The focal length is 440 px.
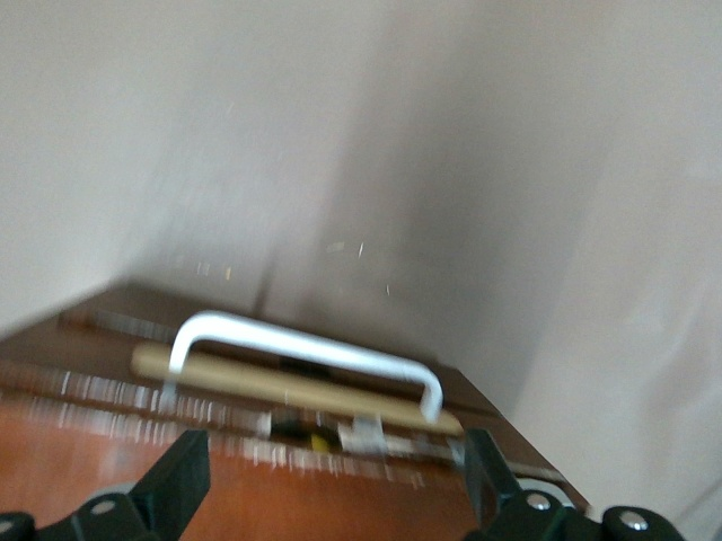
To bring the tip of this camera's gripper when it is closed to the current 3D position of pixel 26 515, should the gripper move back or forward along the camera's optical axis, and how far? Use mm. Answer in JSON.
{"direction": "back", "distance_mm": 63}

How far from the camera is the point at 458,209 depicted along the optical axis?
1.400 feet

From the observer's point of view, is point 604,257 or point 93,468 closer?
point 93,468

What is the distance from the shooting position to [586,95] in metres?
0.430

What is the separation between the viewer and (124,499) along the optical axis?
10.9 cm

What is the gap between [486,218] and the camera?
0.433 meters

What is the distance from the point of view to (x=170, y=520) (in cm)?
12.2

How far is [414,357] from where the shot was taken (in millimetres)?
445

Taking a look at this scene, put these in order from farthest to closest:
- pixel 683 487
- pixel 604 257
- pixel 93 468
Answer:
pixel 683 487
pixel 604 257
pixel 93 468

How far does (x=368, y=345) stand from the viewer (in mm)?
434

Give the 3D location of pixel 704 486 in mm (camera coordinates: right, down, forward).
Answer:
(422, 262, 539)

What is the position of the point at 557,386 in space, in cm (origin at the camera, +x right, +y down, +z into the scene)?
(21.3, 12.2, 48.0)

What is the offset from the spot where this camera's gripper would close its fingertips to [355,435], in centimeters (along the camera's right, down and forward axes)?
(0.6, 2.4, 7.2)

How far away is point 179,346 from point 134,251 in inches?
6.94

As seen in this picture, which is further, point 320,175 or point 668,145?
point 668,145

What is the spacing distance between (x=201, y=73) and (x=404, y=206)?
21.1cm

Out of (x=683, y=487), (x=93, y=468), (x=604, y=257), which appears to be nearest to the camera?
(x=93, y=468)

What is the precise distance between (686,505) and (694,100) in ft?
1.572

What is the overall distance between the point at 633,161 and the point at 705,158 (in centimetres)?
8.7

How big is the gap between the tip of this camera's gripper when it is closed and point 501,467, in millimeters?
65

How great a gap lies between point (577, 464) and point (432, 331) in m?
0.247

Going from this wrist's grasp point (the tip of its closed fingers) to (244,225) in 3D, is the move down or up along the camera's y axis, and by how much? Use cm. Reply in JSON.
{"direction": "up", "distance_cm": 10.7}

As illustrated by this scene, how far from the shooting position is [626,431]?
0.506 metres

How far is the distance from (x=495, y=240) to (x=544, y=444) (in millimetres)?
242

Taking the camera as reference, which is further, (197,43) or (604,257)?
(604,257)

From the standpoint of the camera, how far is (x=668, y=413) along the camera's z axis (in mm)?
512

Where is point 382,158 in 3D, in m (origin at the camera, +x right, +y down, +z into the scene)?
(0.017, -0.109, 0.406)
